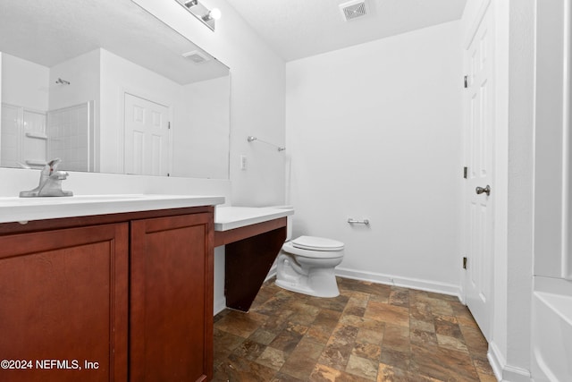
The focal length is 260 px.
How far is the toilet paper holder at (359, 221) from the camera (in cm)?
253.5
